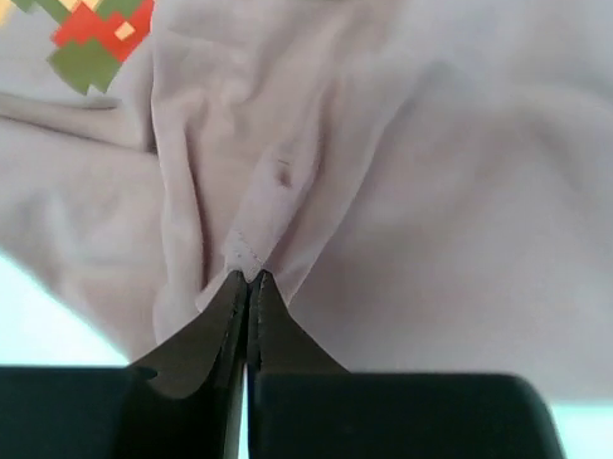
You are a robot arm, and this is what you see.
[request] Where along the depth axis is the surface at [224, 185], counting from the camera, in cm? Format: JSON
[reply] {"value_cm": 20.3}
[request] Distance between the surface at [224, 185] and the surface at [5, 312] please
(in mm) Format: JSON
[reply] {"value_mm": 154}
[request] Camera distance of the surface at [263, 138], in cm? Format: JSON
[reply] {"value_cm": 19.7}
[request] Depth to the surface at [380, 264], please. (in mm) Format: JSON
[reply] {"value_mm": 209}
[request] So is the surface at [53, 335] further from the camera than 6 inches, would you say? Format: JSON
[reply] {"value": true}
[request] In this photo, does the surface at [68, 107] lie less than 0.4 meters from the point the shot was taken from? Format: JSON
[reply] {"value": true}
